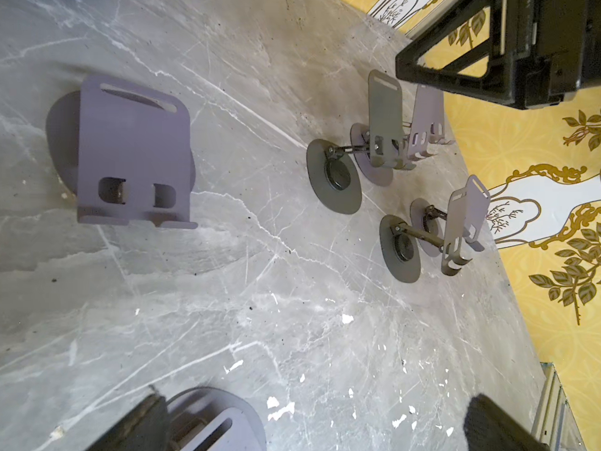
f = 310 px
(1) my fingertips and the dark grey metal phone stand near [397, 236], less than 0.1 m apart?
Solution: No
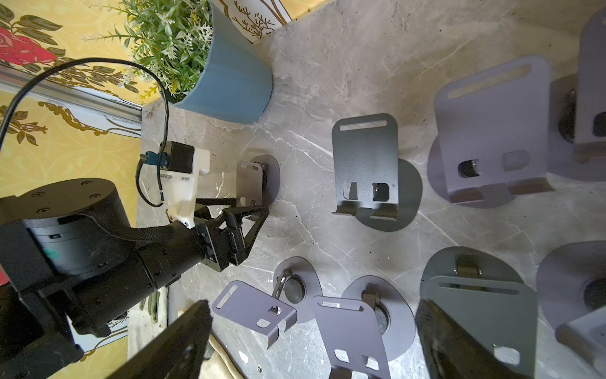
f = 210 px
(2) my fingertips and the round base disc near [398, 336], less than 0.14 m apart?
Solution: No
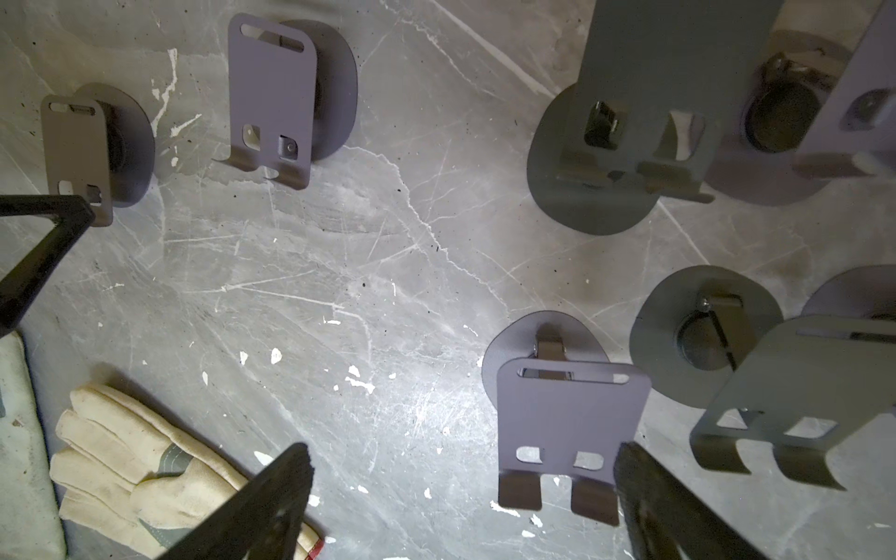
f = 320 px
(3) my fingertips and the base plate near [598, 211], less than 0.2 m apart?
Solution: Yes
